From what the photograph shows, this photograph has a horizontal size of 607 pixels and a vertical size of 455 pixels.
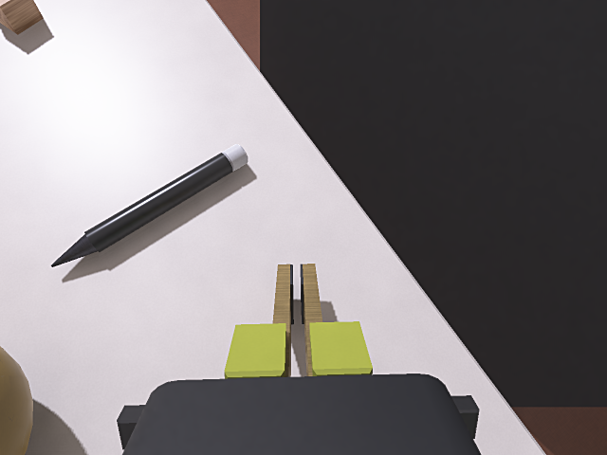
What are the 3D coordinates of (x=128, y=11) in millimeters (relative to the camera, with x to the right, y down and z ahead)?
(-108, -133, 249)

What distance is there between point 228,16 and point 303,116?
1.514 ft

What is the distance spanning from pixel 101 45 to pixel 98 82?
0.03 m

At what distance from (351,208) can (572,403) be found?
2.130 ft

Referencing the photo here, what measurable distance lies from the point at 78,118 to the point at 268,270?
131mm

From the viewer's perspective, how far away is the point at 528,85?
1.474 ft

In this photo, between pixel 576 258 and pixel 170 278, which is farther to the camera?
pixel 576 258

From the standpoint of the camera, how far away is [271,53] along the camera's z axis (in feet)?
3.18

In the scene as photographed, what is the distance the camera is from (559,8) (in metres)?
0.39

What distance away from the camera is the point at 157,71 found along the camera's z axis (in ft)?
0.76

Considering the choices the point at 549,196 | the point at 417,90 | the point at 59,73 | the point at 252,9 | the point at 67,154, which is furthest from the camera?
the point at 252,9

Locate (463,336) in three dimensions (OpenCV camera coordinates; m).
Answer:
(0.326, 0.223, 0.827)

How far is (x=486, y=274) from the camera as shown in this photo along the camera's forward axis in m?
0.67

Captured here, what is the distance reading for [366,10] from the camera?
61.7 centimetres

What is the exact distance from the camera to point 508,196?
1.800 feet

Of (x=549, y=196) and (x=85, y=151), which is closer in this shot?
(x=85, y=151)

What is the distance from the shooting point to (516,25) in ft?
1.41

